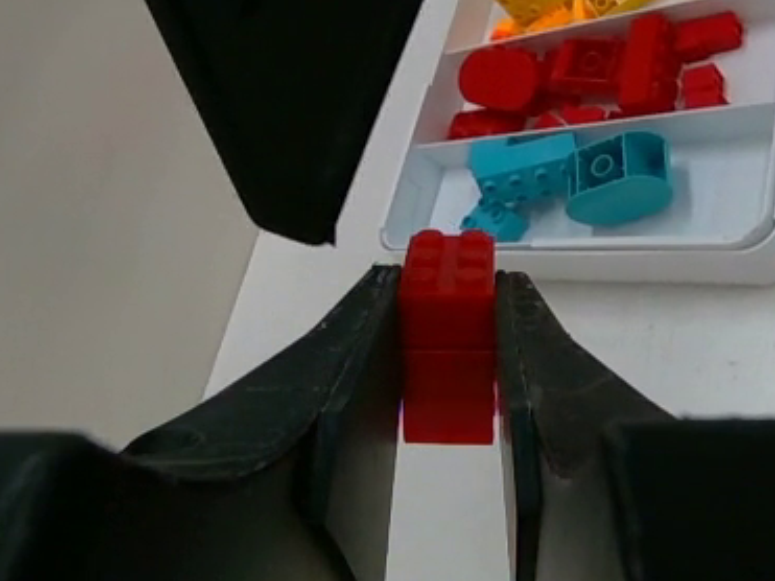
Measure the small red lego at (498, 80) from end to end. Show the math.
Real size ≈ 4.4 cm
Edge pixels: (493, 110), (505, 46)
Size in pixels = √((505 - 493)² + (110 - 46)²) = 65 px
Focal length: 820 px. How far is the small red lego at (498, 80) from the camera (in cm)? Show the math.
Depth = focal length × real size / size in pixels = 820 × 4.4 / 65 = 55.5 cm
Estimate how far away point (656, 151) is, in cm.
45.7
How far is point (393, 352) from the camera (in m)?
0.104
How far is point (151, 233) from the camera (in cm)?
62.6
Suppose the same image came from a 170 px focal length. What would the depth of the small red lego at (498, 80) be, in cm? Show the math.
Depth = focal length × real size / size in pixels = 170 × 4.4 / 65 = 11.5 cm
